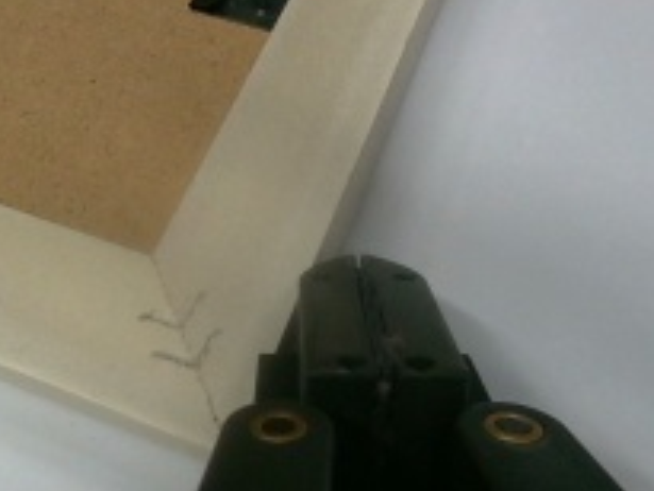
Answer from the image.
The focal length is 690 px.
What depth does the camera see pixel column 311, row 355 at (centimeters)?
about 8.0 cm
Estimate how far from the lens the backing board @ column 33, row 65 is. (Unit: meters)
about 0.167 m
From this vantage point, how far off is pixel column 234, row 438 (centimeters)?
about 6.9 cm
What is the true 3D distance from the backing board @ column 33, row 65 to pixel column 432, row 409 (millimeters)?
about 138 mm
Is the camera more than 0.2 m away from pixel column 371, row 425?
no
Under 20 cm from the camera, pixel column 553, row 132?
yes
